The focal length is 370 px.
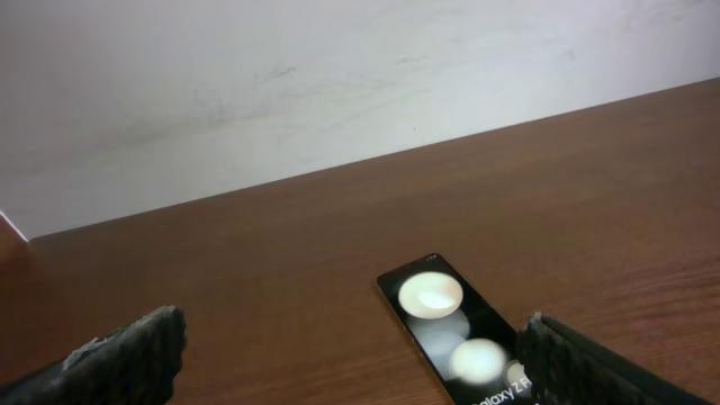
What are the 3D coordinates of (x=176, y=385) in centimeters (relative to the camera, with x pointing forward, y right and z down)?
(30.9, -15.7, 15.5)

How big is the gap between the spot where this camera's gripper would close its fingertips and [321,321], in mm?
256

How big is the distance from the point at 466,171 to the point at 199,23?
1.427ft

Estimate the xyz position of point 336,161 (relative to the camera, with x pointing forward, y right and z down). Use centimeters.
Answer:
(63.7, -4.1, -7.3)

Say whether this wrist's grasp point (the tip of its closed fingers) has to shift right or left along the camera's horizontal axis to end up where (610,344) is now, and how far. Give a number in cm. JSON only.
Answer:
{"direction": "right", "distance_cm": 18.0}

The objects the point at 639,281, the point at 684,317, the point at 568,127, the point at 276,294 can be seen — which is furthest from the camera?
the point at 568,127

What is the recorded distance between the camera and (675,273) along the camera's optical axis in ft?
0.978

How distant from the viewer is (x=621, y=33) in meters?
0.576

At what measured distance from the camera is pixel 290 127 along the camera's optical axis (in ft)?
1.969

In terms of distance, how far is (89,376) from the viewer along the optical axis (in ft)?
0.209

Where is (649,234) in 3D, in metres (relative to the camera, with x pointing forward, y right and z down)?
(0.341, 0.273, 0.030)

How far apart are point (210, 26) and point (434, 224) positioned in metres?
0.419

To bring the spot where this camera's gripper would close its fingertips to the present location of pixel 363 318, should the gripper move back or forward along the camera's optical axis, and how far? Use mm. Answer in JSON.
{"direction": "forward", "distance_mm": 234}

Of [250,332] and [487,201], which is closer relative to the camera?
[250,332]

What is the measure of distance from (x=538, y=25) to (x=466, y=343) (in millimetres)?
512

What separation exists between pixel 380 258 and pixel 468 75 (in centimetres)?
35.9

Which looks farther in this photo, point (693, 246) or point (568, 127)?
point (568, 127)

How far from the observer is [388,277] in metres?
0.364

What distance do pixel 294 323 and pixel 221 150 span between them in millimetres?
373

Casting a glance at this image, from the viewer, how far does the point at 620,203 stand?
1.282 ft

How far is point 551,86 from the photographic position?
607 millimetres

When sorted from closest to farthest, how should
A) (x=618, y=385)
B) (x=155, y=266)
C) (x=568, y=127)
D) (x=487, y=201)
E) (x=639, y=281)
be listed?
1. (x=618, y=385)
2. (x=639, y=281)
3. (x=487, y=201)
4. (x=155, y=266)
5. (x=568, y=127)

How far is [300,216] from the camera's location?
1.683 feet

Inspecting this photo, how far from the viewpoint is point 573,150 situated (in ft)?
1.685

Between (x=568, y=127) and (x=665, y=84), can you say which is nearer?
(x=568, y=127)

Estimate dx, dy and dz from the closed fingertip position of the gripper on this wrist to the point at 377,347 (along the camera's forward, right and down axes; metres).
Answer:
(0.205, 0.015, 0.085)

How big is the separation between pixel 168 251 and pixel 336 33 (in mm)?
397
